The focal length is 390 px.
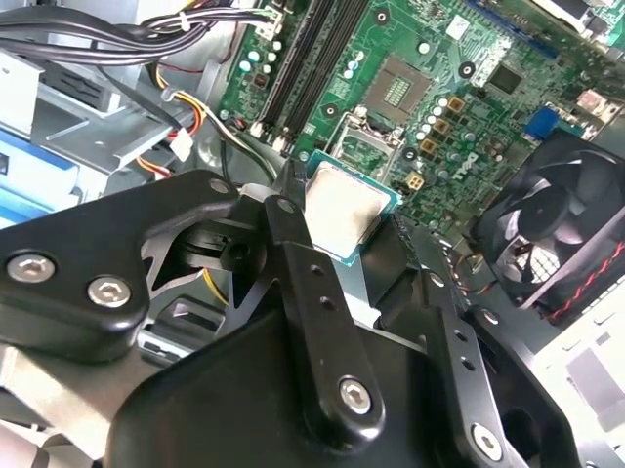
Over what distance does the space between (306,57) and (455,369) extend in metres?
0.260

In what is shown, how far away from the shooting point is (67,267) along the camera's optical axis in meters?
0.064

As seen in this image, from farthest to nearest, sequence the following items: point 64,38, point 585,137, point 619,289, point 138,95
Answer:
point 585,137, point 138,95, point 64,38, point 619,289

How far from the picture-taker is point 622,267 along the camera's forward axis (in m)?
0.188

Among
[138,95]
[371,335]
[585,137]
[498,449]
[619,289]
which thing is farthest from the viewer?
[585,137]

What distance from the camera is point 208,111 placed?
299mm

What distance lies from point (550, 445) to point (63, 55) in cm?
26.3

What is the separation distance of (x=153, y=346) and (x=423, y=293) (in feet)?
0.596

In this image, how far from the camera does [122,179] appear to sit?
0.267 metres

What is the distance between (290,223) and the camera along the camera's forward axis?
0.343 ft

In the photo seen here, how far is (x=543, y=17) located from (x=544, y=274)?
14.3 cm

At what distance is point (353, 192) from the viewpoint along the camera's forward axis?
146mm

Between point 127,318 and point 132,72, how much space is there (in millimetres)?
243

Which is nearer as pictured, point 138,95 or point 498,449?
point 498,449

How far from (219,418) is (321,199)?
10.0cm

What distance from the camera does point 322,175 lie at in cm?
14.2

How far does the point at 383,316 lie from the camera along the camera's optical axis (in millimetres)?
126

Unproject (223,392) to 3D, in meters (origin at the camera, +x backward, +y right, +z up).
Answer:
(-0.060, -0.014, -0.025)

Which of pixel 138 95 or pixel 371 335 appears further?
pixel 138 95

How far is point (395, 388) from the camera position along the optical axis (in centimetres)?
7.7

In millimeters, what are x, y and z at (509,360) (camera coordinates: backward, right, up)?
(-101, 52, -34)

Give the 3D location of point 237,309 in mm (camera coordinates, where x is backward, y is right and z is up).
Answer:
(-104, -20, -21)
